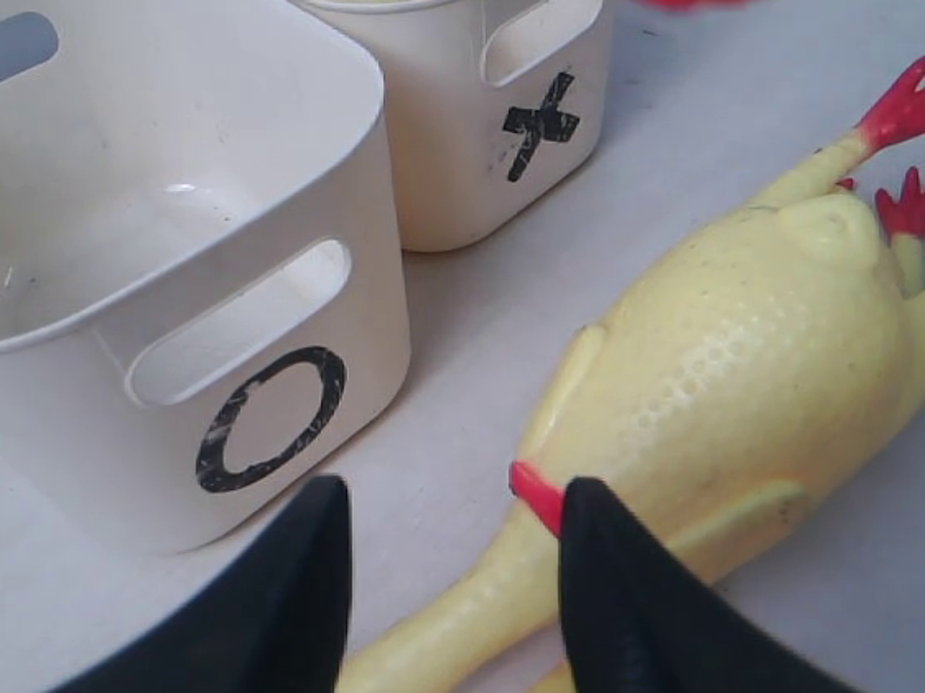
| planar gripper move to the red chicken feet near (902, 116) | Right 16 centimeters and up 4 centimeters. |
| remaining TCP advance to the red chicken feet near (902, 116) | 20 centimeters. |
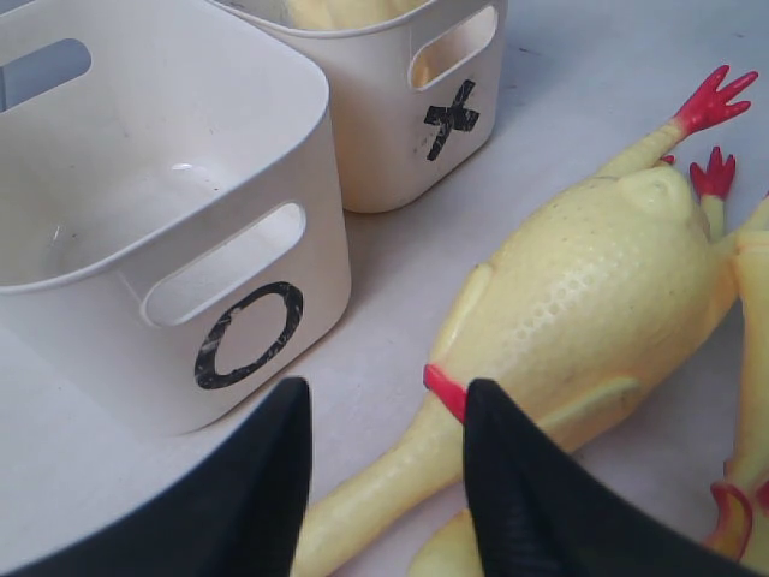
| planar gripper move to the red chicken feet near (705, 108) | Right 16 centimeters and up 4 centimeters. |
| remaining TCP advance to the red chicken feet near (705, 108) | 21 centimeters. |
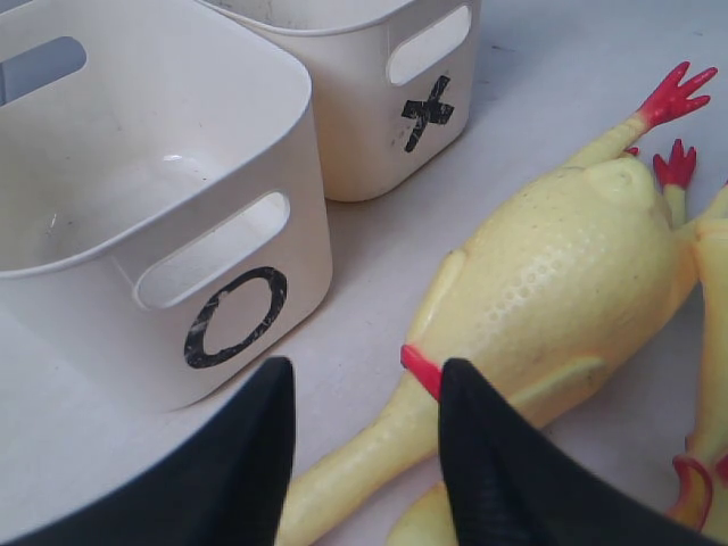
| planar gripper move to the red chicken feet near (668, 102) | Right 16 centimeters and up 4 centimeters. |
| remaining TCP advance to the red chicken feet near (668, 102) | 21 centimeters. |
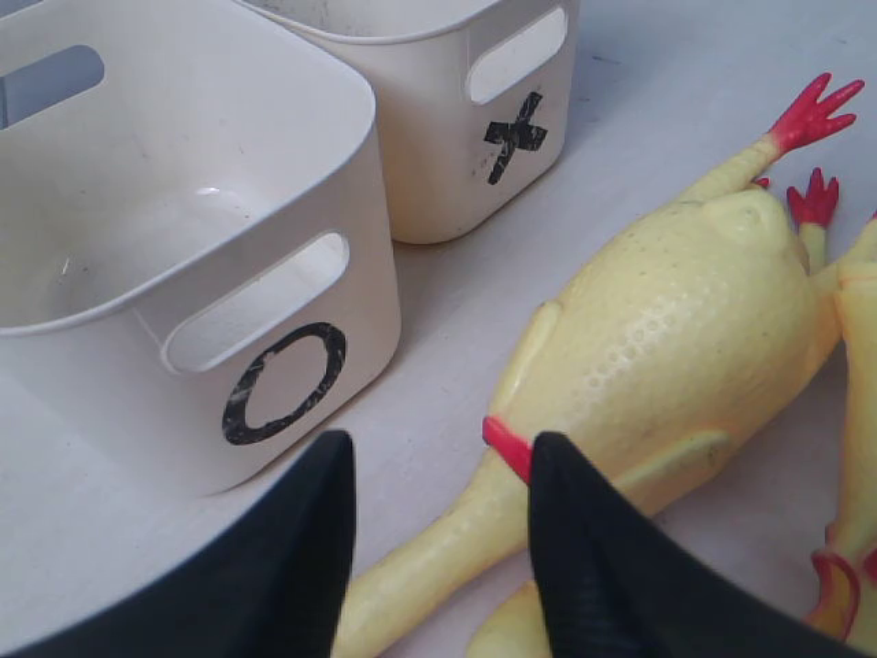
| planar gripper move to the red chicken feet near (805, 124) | Right 16 centimeters and up 4 centimeters. |
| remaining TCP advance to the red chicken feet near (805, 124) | 21 centimeters. |
